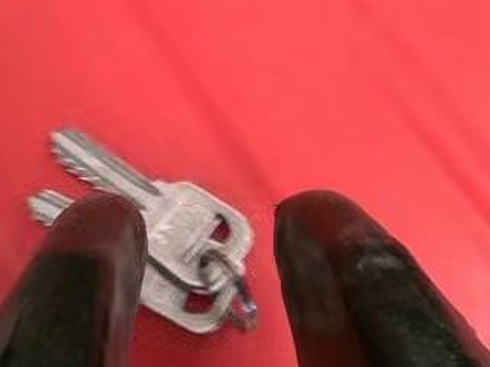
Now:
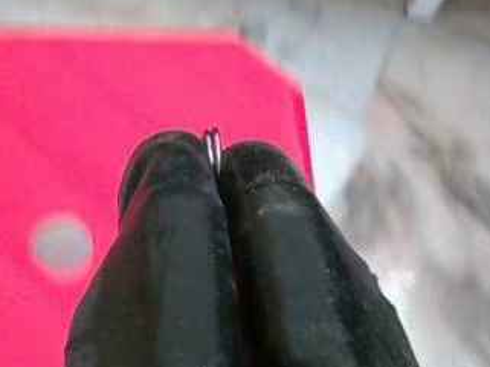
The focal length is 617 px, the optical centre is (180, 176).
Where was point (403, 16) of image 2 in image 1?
out of view
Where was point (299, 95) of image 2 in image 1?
out of view
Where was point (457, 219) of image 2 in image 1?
out of view
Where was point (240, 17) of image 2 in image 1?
out of view
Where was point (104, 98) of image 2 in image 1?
out of view
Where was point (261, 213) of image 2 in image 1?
on the gripper
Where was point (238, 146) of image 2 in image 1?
on the gripper
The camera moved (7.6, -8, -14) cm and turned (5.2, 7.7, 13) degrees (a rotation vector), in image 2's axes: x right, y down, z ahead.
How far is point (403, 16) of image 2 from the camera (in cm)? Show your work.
Match in image 1: out of view, so can't triangulate
Depth by eye ≈ 96.0 cm
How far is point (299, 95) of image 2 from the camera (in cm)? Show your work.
Match in image 1: out of view, so can't triangulate
Depth by eye ≈ 36.0 cm
